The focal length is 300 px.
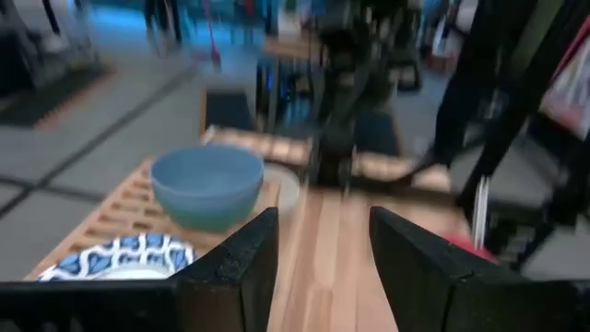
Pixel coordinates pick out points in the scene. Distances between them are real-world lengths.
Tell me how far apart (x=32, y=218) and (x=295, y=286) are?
1.900 metres

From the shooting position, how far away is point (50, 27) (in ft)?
12.683

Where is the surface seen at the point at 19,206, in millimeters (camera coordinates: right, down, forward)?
(-1660, 222, 1762)

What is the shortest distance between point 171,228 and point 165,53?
4.634 m

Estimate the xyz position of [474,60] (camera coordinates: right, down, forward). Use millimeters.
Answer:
(1183, -727, 1980)

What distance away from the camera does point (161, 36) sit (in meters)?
4.868

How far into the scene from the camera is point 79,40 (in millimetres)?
3887

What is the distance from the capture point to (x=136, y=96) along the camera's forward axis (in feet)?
10.357

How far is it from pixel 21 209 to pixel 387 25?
2.250 m

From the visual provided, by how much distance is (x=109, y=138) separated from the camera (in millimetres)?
2453

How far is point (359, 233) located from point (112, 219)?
50.8cm

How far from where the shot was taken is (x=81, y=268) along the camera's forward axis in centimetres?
31.4

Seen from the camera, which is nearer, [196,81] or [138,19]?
[196,81]

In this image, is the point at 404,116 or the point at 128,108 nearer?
the point at 128,108

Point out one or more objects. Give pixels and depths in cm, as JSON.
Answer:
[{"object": "blue bowl", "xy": [207, 181], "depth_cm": 44.0}]

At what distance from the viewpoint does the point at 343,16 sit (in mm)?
366

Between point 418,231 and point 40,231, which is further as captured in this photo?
point 40,231

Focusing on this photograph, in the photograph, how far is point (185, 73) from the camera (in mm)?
3841
